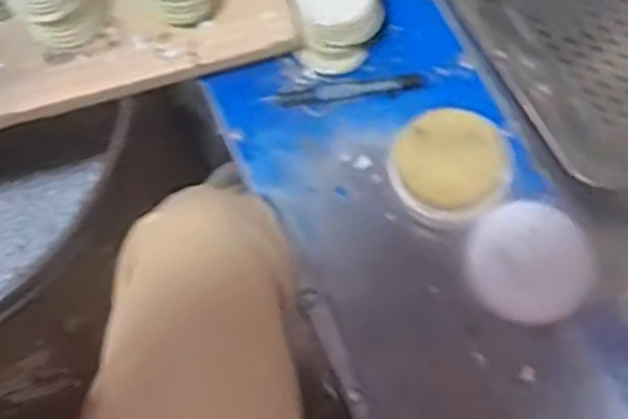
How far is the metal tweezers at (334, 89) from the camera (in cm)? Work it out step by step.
Edge pixels: (266, 97), (425, 80)
Actual size across the line of sight ≈ 15.2 cm
Size in the image = √((425 − 266)² + (97 − 80)²) = 160 px
Focal length ≈ 780 px
Distance from the camera = focal length × actual size / size in the image = 780 × 15.2 / 160 = 74.1 cm
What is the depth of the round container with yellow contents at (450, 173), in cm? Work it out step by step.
Edge pixels: (387, 167), (511, 168)
Actual size across the line of sight ≈ 10.9 cm
Size in the image = √((511 − 387)² + (168 − 167)²) = 124 px
Distance from the camera = focal length × actual size / size in the image = 780 × 10.9 / 124 = 68.6 cm
